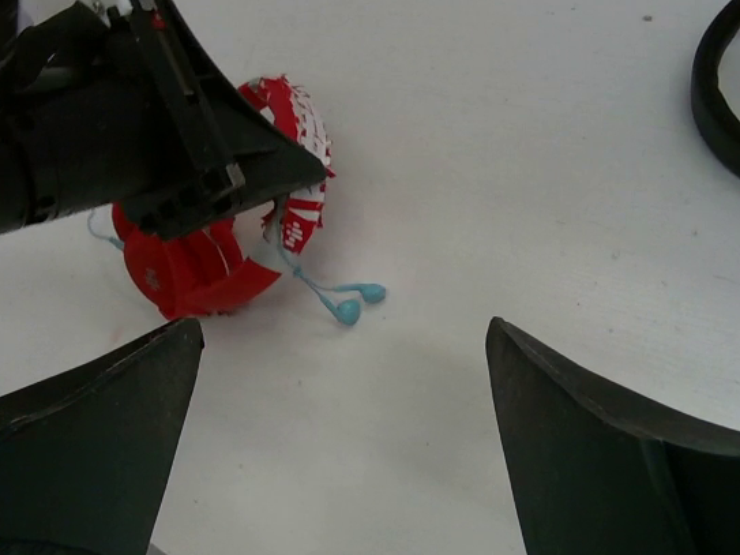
From the point at (413,161), how far is the point at (70,502) in cm? Answer: About 35.6cm
Please determine how far apart the point at (556,36) and the earcups at (192,267) are. I need it in cm. Answer: About 32.5cm
The earcups at (192,267) and the point at (556,36): which one is nearer to the camera? Answer: The earcups at (192,267)
Compute the depth of the point at (70,502) in camera coordinates. I need it in cm. Answer: About 8.4cm
